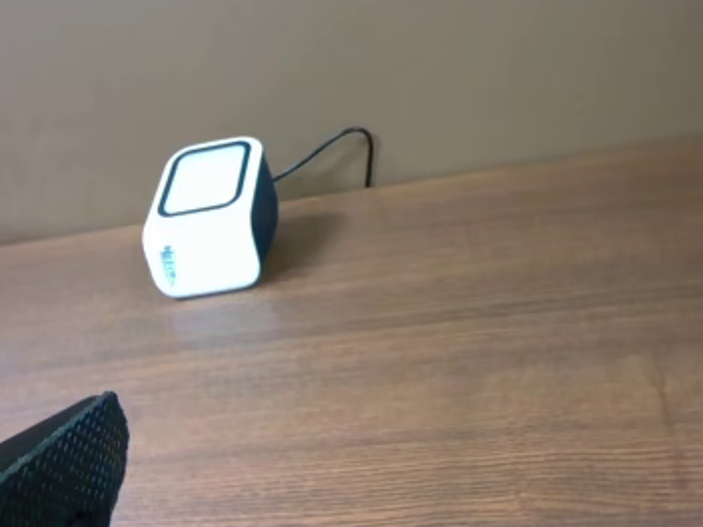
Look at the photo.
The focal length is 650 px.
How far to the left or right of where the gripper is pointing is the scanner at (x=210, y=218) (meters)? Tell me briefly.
0.178 m left to line up with the scanner at (x=210, y=218).

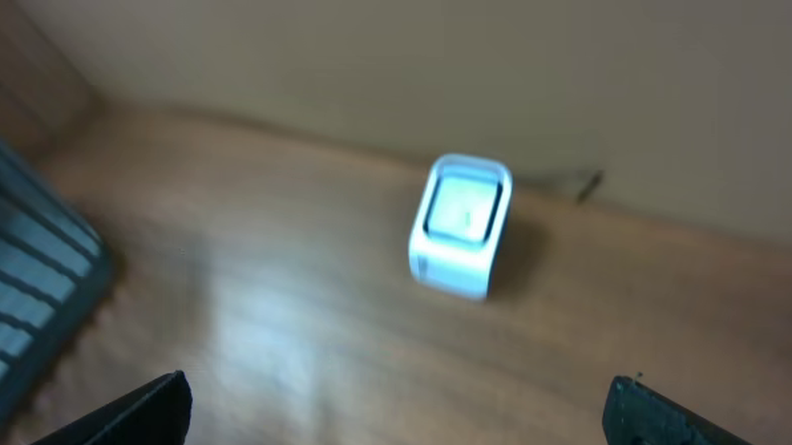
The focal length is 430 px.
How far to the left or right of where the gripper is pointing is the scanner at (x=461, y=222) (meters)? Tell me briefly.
0.065 m right to line up with the scanner at (x=461, y=222).

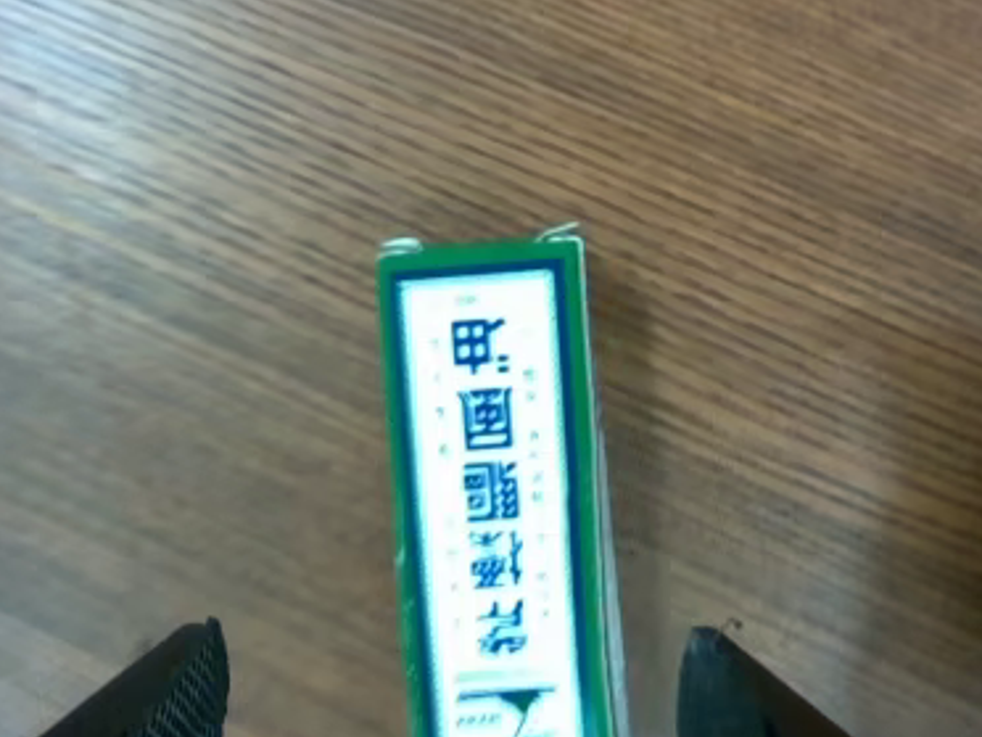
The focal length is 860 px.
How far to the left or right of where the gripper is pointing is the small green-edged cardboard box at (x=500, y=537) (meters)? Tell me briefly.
0.007 m right to line up with the small green-edged cardboard box at (x=500, y=537).

